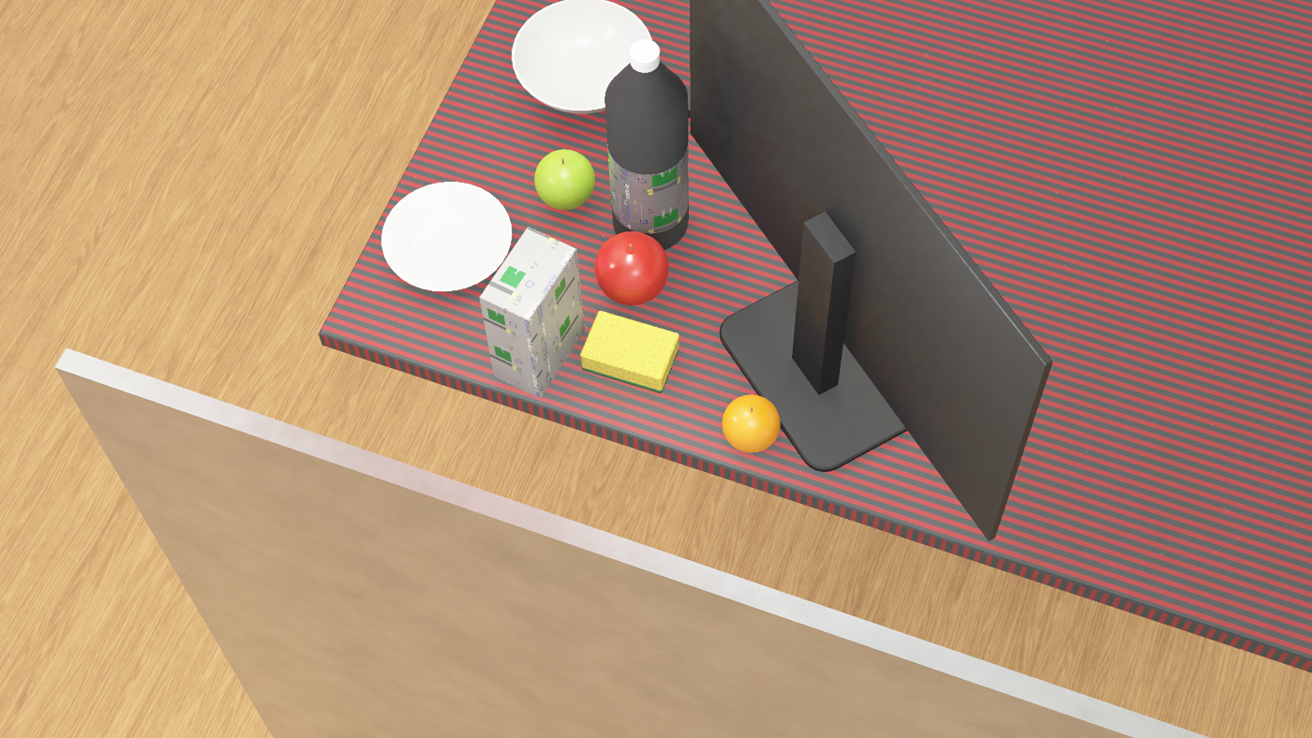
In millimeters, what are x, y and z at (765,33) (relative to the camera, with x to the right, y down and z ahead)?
(103, -318, 1846)

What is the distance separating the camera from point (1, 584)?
9.858ft

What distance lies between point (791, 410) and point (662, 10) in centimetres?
58.2

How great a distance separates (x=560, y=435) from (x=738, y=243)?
0.95m

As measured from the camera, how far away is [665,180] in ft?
6.93

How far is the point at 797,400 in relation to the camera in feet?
6.96

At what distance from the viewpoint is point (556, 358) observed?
212.8 cm

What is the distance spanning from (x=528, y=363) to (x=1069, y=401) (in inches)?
23.29

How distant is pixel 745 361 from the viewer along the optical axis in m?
2.15

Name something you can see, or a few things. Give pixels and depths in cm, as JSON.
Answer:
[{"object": "box", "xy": [533, 312], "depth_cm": 199.6}, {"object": "bottle", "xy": [648, 147], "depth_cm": 205.1}]

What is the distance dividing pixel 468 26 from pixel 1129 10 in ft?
4.83

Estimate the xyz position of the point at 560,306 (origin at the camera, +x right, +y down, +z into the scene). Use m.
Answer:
(-0.101, -0.066, 2.067)

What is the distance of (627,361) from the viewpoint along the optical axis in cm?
212.1

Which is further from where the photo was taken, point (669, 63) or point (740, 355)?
point (669, 63)

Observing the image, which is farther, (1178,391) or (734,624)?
(1178,391)

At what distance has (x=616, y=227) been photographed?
222.7 cm

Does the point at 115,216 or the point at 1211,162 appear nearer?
the point at 1211,162

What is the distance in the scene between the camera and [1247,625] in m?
2.00
